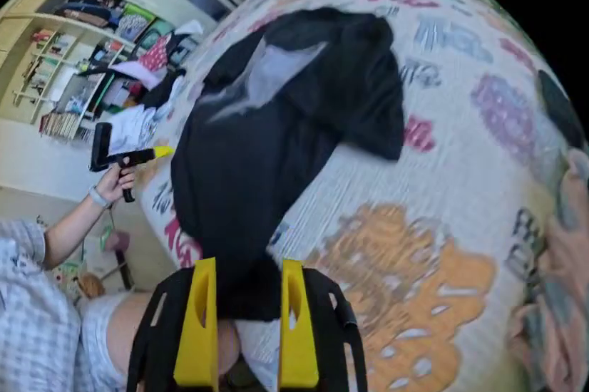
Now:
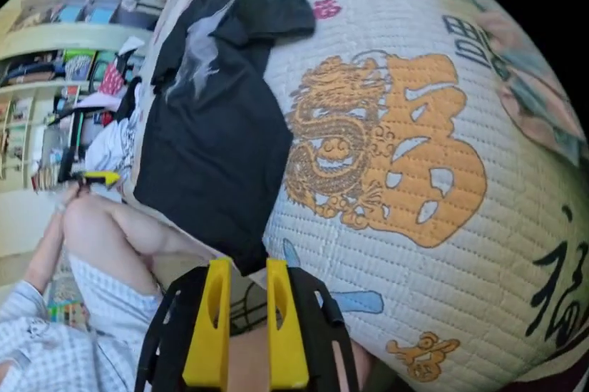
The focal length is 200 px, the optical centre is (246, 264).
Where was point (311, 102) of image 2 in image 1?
[356, 242]
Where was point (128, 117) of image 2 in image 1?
[157, 107]
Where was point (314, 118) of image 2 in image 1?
[351, 261]
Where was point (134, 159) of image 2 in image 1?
hidden
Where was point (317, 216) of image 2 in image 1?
hidden
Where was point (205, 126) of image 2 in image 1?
[237, 186]
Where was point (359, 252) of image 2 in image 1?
hidden
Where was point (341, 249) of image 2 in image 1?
hidden
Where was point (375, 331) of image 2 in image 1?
out of view
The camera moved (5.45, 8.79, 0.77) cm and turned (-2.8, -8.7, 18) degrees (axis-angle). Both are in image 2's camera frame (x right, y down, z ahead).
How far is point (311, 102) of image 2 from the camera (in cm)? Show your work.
Same point in image 1: (356, 242)
Lens distortion: too large to triangulate
Depth ≈ 14.6 cm
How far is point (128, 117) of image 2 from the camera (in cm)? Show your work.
Same point in image 1: (157, 107)
Lens distortion: too large to triangulate
Depth ≈ 54.8 cm
